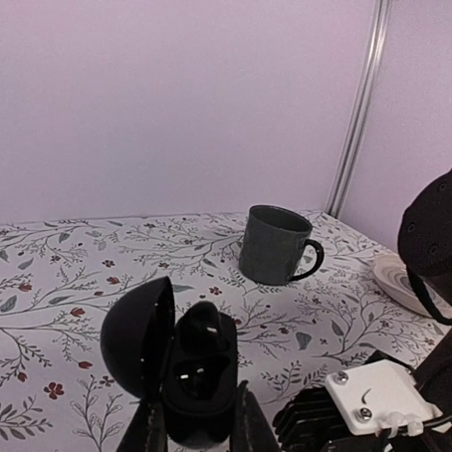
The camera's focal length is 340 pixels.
A robot ignoring depth compares the image sizes of the grey mug and the lid. Would it overestimate or underestimate the true size of the lid relative to the grey mug?
A. overestimate
B. underestimate
A
After exchanging the two side halves of this picture, would the right half contain the lid?
A. no
B. yes
B
Subtracting the camera distance of the grey mug from that of the lid, is the result negative or positive?
A. negative
B. positive
A
Which direction, right or left, must x grow across the image so that the lid gets a larger x than the grey mug?
A. right
B. left
B
